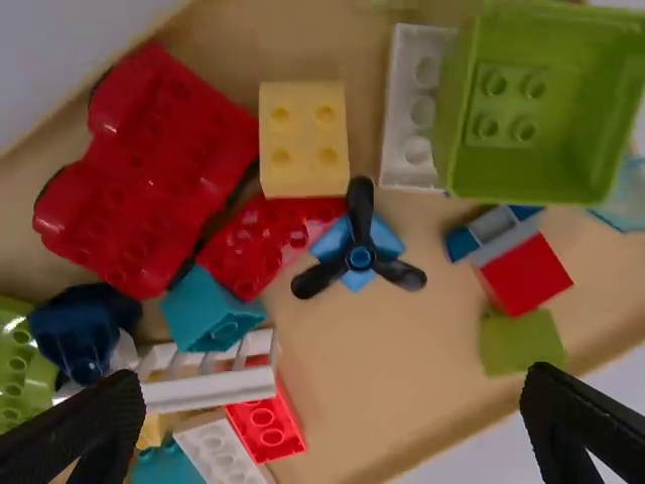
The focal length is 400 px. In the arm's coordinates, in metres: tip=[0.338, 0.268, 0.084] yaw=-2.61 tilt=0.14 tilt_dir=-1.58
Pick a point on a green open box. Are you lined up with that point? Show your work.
Green open box: at (615, 112)
Going straight down, the gripper lands at: (319, 262)
Gap right in the picture ~ 0.105 m
Gap up in the picture ~ 0.062 m
Picture right, in the arm's axes = (cos(yaw), sin(yaw)) = (cos(-2.61), sin(-2.61)) = (-0.862, -0.507)
Picture up, in the arm's axes = (-sin(yaw), cos(yaw)) = (0.507, -0.862)
Move = gap right * picture right + gap up * picture up = 0.105 * (-0.862, -0.507) + 0.062 * (0.507, -0.862) = (-0.059, -0.107) m
Target = tip + move = (0.338, 0.268) + (-0.059, -0.107) = (0.279, 0.161) m
Distance to move = sqrt((-0.059)**2 + (-0.107)**2) = 0.122 m
Lined up (within 0.02 m)? 0.122 >= 0.02, so no
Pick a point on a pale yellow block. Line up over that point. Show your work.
Pale yellow block: at (303, 139)
Going straight down, the gripper lands at: (319, 262)
Gap right in the picture ~ -0.005 m
Gap up in the picture ~ 0.053 m
Picture right, in the arm's axes = (cos(yaw), sin(yaw)) = (cos(-2.61), sin(-2.61)) = (-0.862, -0.507)
Picture up, in the arm's axes = (-sin(yaw), cos(yaw)) = (0.507, -0.862)
Move = gap right * picture right + gap up * picture up = -0.005 * (-0.862, -0.507) + 0.053 * (0.507, -0.862) = (0.031, -0.043) m
Target = tip + move = (0.338, 0.268) + (0.031, -0.043) = (0.369, 0.225) m
Distance to move = sqrt(0.031**2 + (-0.043)**2) = 0.053 m
Lined up before moving (within 0.02 m)? 0.053 >= 0.02, so no
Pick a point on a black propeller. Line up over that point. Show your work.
Black propeller: at (360, 253)
Going straight down, the gripper lands at: (319, 262)
Gap right in the picture ~ 0.017 m
Gap up in the picture ~ 0.004 m
Picture right, in the arm's axes = (cos(yaw), sin(yaw)) = (cos(-2.61), sin(-2.61)) = (-0.862, -0.507)
Picture up, in the arm's axes = (-sin(yaw), cos(yaw)) = (0.507, -0.862)
Move = gap right * picture right + gap up * picture up = 0.017 * (-0.862, -0.507) + 0.004 * (0.507, -0.862) = (-0.013, -0.012) m
Target = tip + move = (0.338, 0.268) + (-0.013, -0.012) = (0.325, 0.256) m
Distance to move = sqrt((-0.013)**2 + (-0.012)**2) = 0.018 m
Lined up before moving (within 0.02 m)? 0.018 < 0.02, so yes
